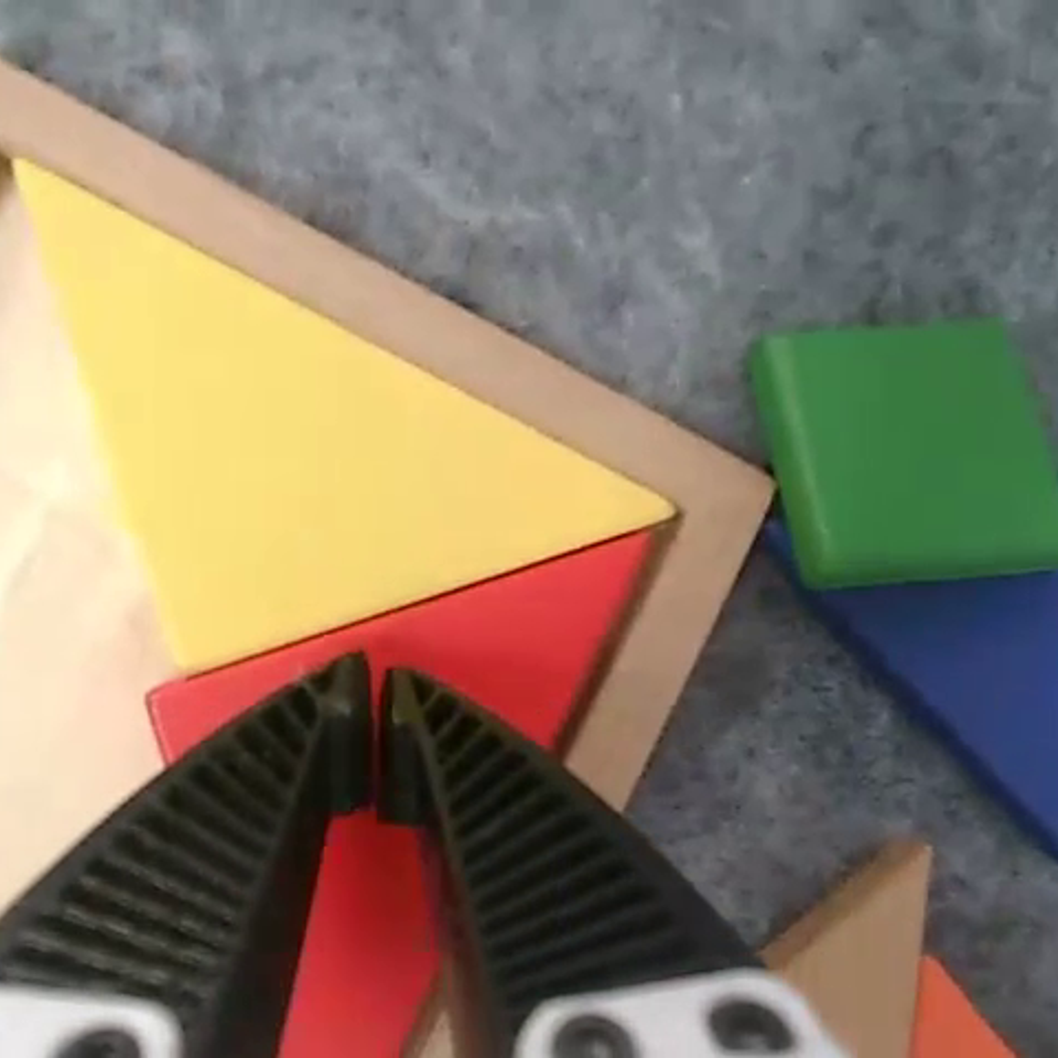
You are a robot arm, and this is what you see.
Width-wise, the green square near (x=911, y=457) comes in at 3.6 cm.
